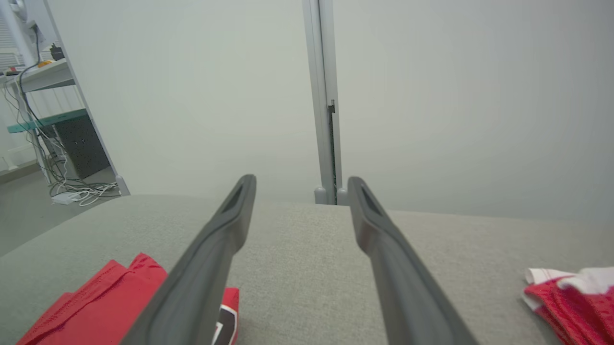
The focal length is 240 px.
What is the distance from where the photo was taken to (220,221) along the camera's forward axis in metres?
0.080

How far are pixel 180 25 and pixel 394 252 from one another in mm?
853

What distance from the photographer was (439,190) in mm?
613

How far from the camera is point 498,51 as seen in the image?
461 mm

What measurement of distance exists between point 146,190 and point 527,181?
1365 mm

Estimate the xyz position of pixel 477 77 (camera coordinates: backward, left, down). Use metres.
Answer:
(-0.491, -0.365, -0.195)

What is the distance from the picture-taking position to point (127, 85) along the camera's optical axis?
0.846 m

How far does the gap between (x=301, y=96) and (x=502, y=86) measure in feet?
1.501

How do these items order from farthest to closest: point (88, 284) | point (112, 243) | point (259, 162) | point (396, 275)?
point (259, 162) > point (112, 243) > point (88, 284) > point (396, 275)

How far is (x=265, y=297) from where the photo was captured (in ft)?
0.804

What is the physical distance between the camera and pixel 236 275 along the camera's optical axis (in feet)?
0.909

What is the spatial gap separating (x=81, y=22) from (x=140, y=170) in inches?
23.01

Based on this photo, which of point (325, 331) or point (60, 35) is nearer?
point (325, 331)

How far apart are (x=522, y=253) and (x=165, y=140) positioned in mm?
1036

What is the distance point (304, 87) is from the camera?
631 millimetres

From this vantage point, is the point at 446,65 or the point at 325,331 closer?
the point at 325,331

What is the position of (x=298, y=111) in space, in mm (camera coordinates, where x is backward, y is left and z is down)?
(-664, 20, -163)

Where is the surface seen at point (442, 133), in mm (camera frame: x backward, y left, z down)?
(-558, -327, -85)

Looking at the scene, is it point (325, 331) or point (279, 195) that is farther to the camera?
point (279, 195)

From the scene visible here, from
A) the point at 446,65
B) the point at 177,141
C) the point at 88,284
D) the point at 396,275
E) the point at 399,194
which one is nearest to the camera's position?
the point at 396,275

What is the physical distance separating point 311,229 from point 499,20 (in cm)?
54.0

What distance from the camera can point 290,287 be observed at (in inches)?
9.96

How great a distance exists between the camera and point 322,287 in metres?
0.249
